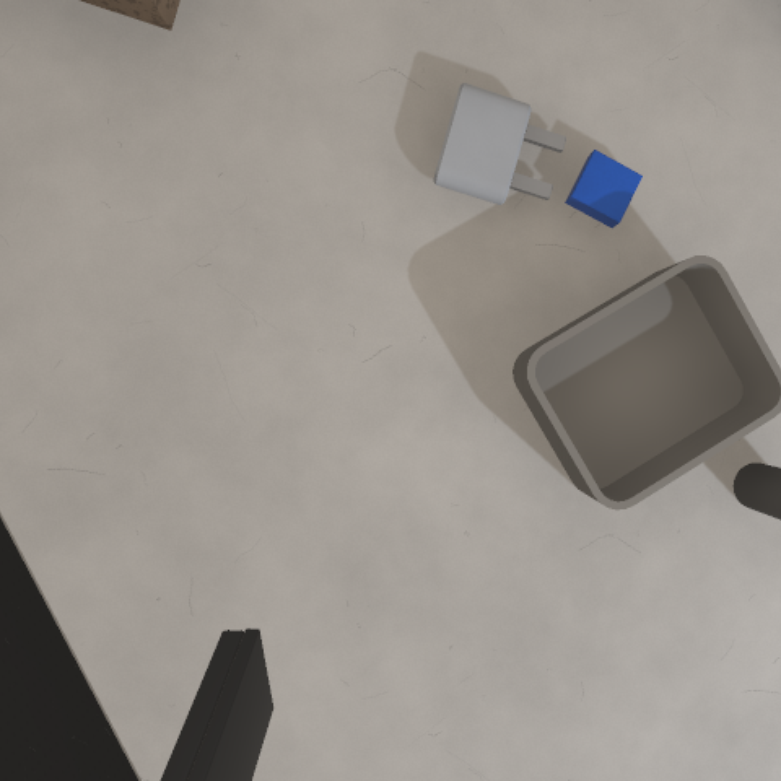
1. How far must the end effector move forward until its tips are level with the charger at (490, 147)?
0.242 m
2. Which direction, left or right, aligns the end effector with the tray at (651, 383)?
right
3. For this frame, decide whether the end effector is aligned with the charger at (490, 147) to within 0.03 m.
no
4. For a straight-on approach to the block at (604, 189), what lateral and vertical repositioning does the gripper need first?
right by 0.042 m, then up by 0.025 m
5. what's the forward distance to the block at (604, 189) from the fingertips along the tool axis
0.242 m
